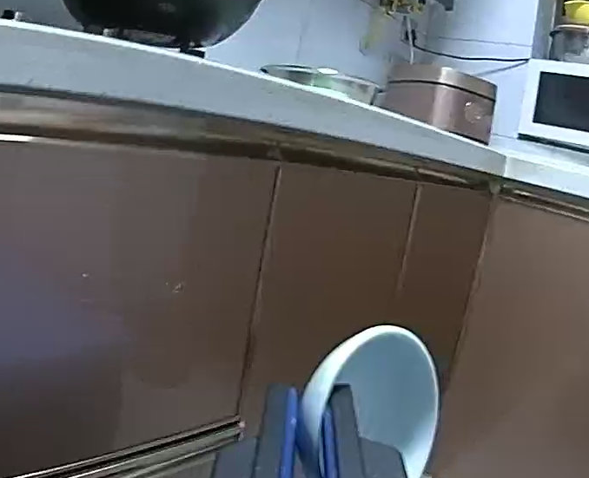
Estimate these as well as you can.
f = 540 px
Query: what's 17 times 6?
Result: 17 times 6 is 102.
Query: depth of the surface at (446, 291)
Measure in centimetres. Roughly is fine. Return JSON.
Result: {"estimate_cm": 93}
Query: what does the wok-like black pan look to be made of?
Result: dark metal, by the look of it
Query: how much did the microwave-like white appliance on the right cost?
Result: Can't tell its price from a photo.
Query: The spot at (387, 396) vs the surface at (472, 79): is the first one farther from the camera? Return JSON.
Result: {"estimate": false}
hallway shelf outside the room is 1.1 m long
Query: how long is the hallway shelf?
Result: 1.1 m
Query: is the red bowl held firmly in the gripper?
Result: The bowl in the gripper is pale blue, not red.
